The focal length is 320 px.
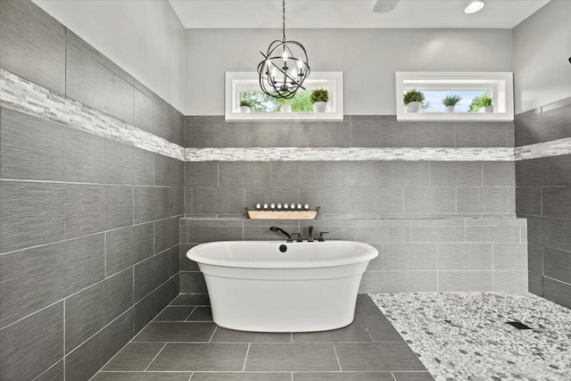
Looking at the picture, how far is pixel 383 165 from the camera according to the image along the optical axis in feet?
11.9

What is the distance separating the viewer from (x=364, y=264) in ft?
8.46

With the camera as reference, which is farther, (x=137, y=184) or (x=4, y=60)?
(x=137, y=184)

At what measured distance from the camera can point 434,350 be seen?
2229 mm

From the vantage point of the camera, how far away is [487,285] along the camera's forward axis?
3.47 meters

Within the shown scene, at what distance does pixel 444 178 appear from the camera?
3.64 m

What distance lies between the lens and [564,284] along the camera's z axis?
2998 millimetres

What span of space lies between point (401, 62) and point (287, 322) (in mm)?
3093

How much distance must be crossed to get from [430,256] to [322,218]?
124 cm

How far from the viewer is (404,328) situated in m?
2.57

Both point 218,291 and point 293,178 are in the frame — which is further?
point 293,178

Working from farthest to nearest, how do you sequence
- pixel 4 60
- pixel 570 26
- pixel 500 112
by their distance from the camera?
1. pixel 500 112
2. pixel 570 26
3. pixel 4 60

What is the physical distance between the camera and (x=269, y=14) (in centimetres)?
341

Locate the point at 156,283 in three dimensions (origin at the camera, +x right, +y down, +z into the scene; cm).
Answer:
(-118, 85, 290)

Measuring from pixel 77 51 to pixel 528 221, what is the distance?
14.2 ft

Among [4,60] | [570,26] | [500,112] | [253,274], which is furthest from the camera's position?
[500,112]

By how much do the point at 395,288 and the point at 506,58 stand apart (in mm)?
2964

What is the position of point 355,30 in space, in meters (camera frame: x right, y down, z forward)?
(0.82, -1.86, 3.70)

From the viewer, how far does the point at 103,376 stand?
6.39 ft

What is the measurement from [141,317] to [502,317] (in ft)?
10.2

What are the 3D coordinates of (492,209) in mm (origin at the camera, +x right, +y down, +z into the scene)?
(2370, 215, 3641)

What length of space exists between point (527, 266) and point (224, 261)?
130 inches

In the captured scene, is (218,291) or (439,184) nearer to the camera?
(218,291)
